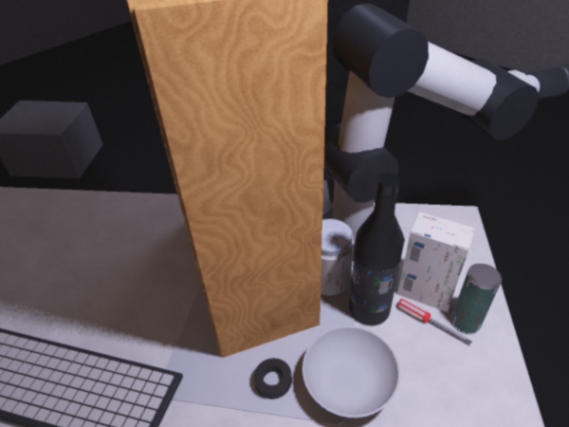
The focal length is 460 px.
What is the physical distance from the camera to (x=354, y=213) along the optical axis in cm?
86.1

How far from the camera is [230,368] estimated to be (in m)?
0.756

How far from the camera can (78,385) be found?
73.2 centimetres

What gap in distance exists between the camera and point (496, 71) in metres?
0.762

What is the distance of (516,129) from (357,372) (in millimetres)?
506

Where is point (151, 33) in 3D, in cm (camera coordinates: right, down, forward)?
(-11.5, -15.6, 40.5)

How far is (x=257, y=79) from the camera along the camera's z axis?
18.27 inches

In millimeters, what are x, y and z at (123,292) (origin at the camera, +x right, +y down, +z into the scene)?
(-302, 150, 885)

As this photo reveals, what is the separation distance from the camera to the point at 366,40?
25.33 inches

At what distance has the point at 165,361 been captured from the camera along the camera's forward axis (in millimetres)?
776

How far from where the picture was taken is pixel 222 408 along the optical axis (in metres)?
0.711

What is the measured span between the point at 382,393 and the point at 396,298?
7.85 inches

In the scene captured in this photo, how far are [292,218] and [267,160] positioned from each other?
0.107m

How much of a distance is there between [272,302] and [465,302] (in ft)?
1.043

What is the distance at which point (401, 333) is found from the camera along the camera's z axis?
78.9 centimetres

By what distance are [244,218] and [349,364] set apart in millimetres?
332

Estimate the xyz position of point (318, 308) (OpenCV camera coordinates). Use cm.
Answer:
(5.8, 16.2, 77.3)
